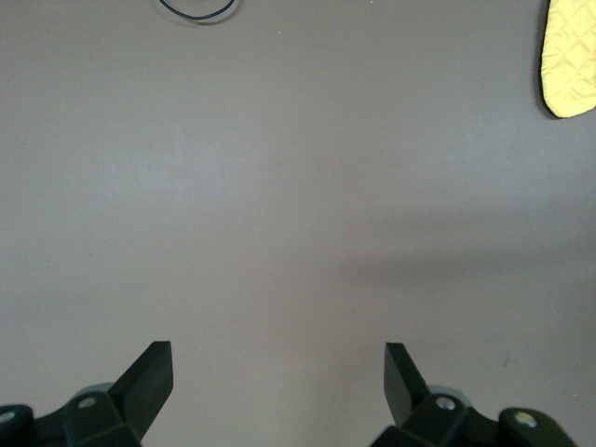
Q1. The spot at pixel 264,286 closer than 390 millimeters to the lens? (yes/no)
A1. no

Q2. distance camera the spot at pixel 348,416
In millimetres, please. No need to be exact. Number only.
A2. 644

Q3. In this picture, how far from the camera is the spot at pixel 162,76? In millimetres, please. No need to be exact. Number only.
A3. 588

